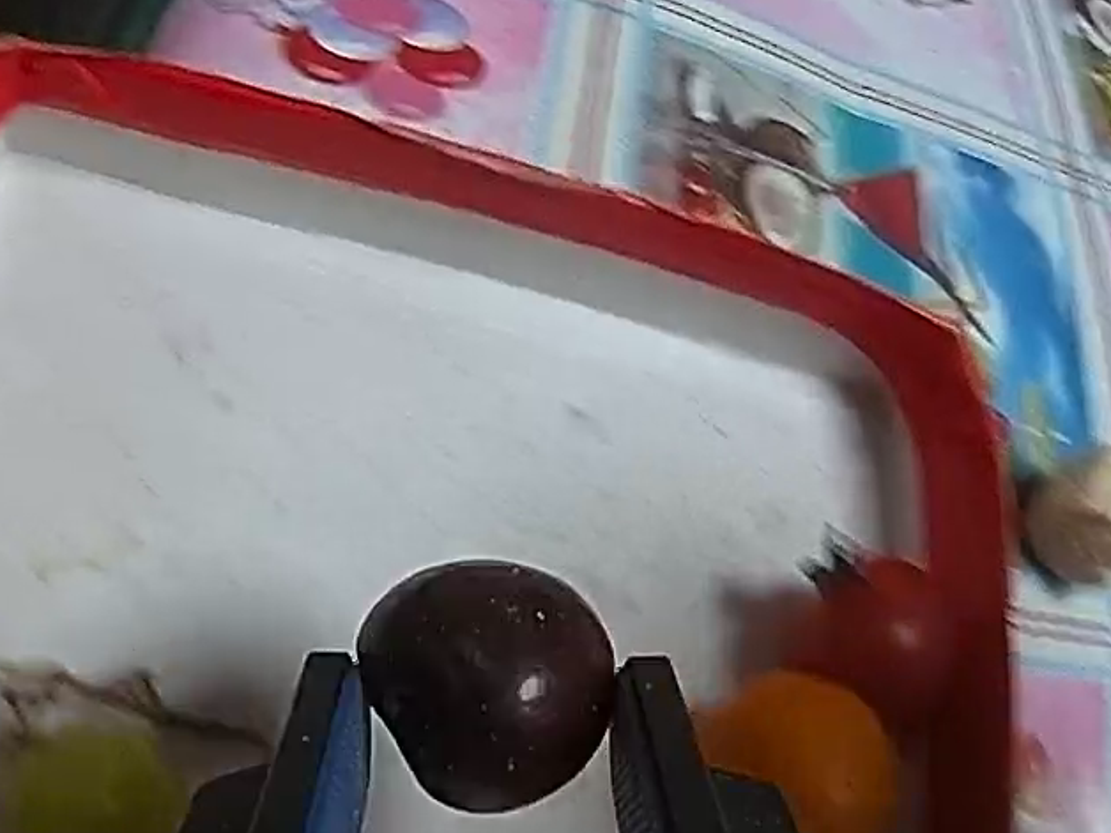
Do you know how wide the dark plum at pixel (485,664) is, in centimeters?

That'd be about 2.5 centimeters.

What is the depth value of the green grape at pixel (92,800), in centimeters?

12.9 centimeters or so.

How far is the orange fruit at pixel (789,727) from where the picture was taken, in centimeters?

Roughly 15.0 centimeters.

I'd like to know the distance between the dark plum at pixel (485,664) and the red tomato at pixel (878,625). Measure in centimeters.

I get 8.7 centimeters.

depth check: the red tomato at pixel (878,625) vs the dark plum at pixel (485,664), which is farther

The red tomato, it's more distant.

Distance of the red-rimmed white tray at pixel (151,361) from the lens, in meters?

About 0.182 meters.

